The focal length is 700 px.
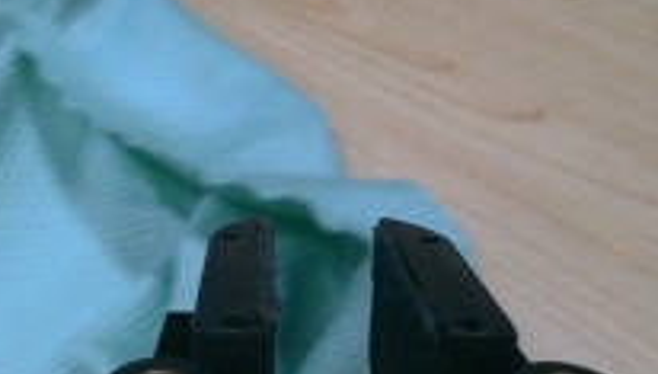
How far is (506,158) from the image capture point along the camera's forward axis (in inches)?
8.33

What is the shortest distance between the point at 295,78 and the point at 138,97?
5.4cm

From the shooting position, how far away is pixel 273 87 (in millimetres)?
217

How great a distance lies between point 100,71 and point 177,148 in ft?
0.118

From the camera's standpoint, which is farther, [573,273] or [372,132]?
[372,132]

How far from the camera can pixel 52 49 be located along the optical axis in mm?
206

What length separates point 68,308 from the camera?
6.92 inches

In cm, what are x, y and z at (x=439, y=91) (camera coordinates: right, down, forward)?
(3.4, -3.0, 23.0)

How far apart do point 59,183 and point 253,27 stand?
93mm

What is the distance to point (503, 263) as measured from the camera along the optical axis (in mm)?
188

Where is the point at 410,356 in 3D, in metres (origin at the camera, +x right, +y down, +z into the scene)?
(0.010, 0.020, 0.083)

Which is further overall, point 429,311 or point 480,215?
point 480,215

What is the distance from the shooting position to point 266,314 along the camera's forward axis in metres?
0.077

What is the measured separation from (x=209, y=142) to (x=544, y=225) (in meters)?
0.097

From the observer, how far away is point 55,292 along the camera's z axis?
0.584 ft

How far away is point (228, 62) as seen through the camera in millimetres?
220

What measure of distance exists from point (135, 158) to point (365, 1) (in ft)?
0.351

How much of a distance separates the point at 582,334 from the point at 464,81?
0.092 meters

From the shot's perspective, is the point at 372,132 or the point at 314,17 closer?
the point at 372,132

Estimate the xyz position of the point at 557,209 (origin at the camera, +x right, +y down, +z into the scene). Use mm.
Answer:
(63, 7, 200)

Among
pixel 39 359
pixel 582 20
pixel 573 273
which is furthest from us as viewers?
pixel 582 20

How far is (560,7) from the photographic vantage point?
0.256 metres

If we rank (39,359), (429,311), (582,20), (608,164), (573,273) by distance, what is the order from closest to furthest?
(429,311) → (39,359) → (573,273) → (608,164) → (582,20)
